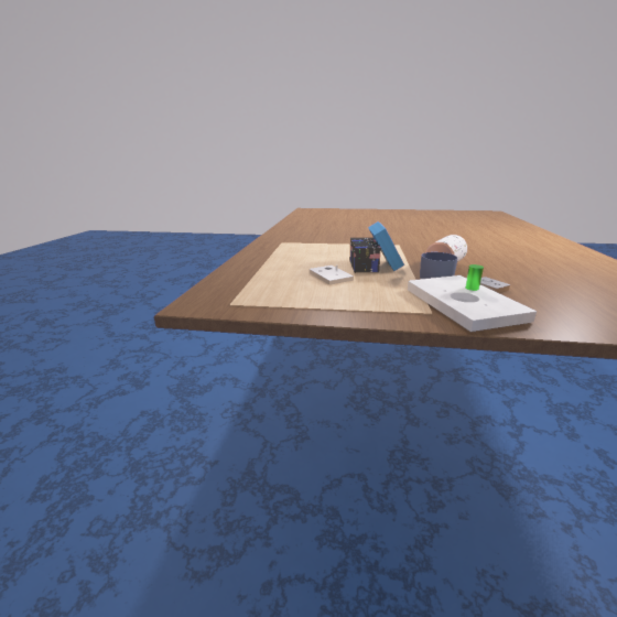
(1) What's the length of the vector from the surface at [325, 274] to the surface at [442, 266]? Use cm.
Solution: 26.3
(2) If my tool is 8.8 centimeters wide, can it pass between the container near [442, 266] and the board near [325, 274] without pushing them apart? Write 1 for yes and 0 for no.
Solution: 1
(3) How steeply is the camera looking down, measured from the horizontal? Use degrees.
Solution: 24
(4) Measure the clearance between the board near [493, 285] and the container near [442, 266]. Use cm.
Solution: 4.0
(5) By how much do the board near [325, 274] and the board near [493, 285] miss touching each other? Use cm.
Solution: 26.5
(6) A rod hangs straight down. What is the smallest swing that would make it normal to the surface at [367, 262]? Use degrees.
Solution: 90
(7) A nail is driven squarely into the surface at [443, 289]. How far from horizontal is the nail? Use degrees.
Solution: 90
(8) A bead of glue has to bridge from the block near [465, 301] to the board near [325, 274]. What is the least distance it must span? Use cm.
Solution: 12.7
